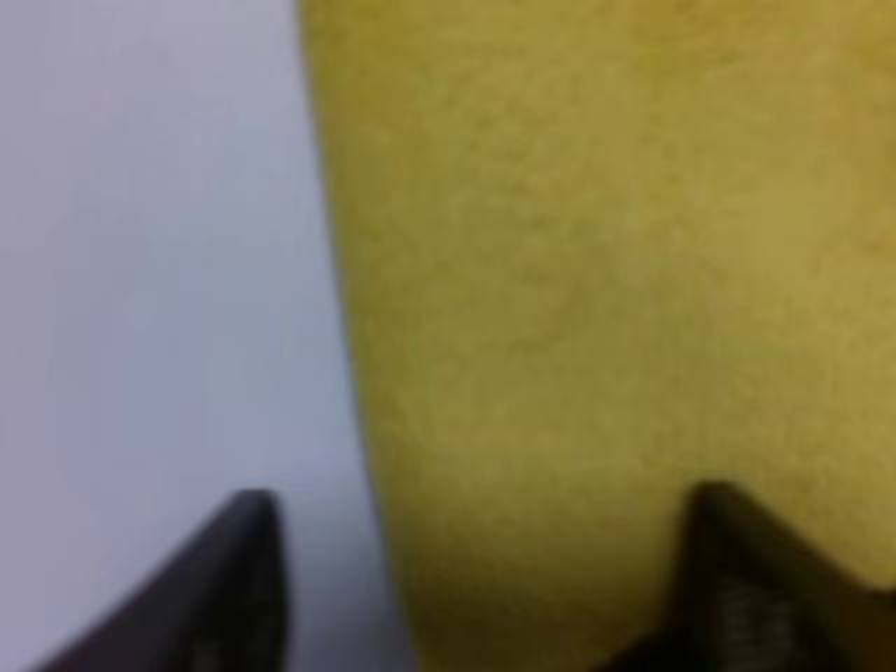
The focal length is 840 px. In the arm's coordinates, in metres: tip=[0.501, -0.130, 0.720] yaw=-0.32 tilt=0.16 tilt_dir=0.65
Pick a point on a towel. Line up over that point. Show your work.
Towel: at (602, 310)
Spot straight below the gripper: (478, 557)
Gap right in the image ≈ 0.014 m
Gap up in the image ≈ 0.037 m
Image right, in the arm's axes = (cos(yaw), sin(yaw)) = (cos(-0.32), sin(-0.32)) = (0.949, -0.315)
Image up, in the arm's axes = (-sin(yaw), cos(yaw)) = (0.315, 0.949)
Move = gap right · image right + gap up · image up = 0.014 · (0.949, -0.315) + 0.037 · (0.315, 0.949) = (0.025, 0.031) m
Target = tip + move = (0.501, -0.130) + (0.025, 0.031) = (0.526, -0.099) m
Length of the move = √(0.025² + 0.031²) = 0.040 m
Lined up already (within 0.02 m)? 0.040 ≥ 0.02, so no
